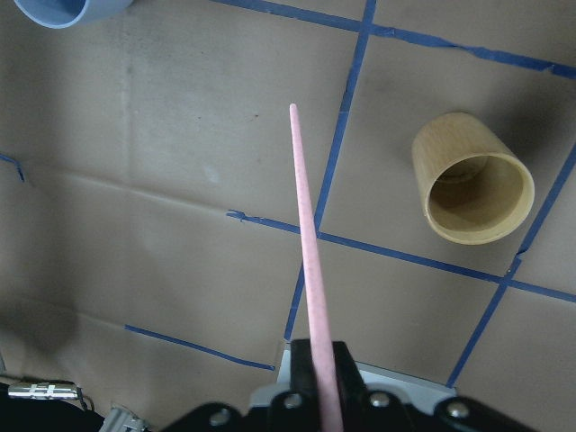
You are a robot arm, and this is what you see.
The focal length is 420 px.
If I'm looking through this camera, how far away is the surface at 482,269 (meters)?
The depth is 0.497 meters.

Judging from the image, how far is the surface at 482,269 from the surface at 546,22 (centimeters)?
It's about 27.0 centimeters.

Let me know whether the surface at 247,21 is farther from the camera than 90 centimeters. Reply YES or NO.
NO

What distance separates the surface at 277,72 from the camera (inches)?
It's 17.2 inches away.

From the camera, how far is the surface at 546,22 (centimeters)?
Its depth is about 37.4 centimeters.

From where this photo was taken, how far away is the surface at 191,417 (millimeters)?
The camera is 104 millimeters from the surface at 191,417.

